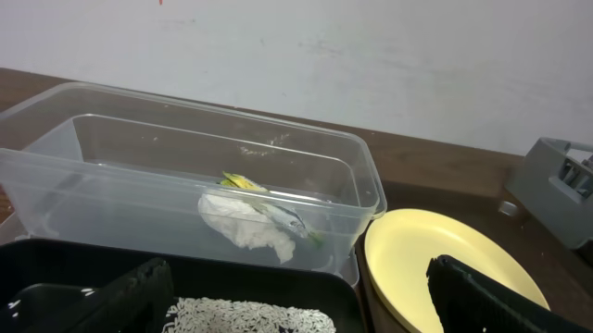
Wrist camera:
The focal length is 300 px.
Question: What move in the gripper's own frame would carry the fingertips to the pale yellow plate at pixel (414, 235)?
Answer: Right: 14.2 cm, down: 16.5 cm, forward: 22.3 cm.

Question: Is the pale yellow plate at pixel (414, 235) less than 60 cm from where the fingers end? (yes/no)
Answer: Yes.

